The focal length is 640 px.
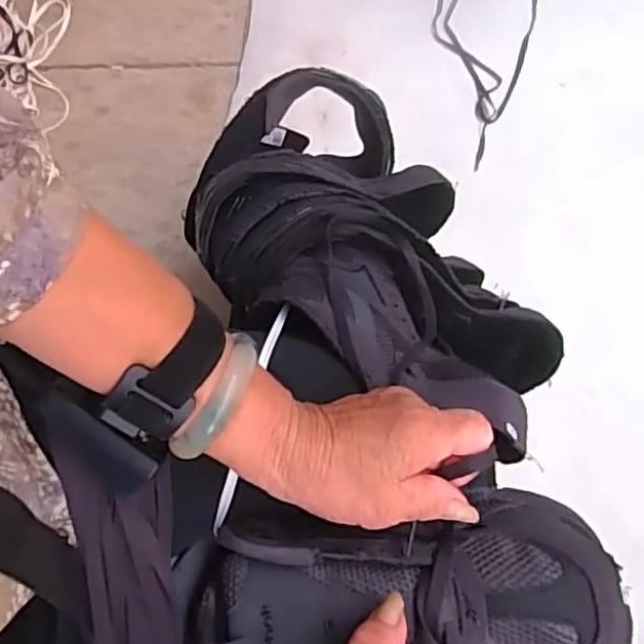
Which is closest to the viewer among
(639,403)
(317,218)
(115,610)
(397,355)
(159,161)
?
(115,610)

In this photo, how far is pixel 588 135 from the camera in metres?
0.918

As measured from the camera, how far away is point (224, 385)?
0.293 m

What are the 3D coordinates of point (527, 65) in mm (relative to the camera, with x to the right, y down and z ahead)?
(308, -392, 961)

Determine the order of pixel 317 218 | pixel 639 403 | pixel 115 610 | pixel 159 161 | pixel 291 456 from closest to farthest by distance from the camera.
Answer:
pixel 291 456 < pixel 115 610 < pixel 317 218 < pixel 639 403 < pixel 159 161

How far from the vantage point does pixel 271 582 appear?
35.1cm

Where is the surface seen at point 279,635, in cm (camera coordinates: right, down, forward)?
(-2.3, 15.6, 33.9)

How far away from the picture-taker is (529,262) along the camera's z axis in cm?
85.3

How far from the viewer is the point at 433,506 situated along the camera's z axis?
34.0 cm

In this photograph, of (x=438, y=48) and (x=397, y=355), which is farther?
(x=438, y=48)

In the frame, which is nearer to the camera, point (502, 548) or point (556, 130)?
point (502, 548)

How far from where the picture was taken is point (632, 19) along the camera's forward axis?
39.34 inches

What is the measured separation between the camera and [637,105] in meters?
0.945

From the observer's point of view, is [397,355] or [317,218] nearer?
[397,355]

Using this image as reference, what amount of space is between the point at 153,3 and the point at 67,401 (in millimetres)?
929

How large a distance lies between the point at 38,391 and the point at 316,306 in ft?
0.597

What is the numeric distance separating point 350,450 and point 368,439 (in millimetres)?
10

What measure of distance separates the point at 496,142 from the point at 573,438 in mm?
414

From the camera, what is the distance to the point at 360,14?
0.992m

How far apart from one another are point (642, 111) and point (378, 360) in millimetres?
753

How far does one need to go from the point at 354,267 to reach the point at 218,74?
63.9 centimetres

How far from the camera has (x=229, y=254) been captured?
1.737 feet

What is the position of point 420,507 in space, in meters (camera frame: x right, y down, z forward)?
(0.047, 0.090, 0.334)
